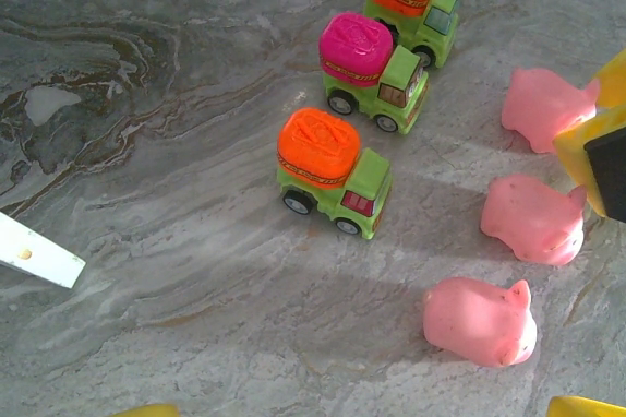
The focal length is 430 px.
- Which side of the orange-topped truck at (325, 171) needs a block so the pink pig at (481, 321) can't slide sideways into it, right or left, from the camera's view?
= right
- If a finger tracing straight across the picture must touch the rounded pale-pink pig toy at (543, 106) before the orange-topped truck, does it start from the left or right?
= right
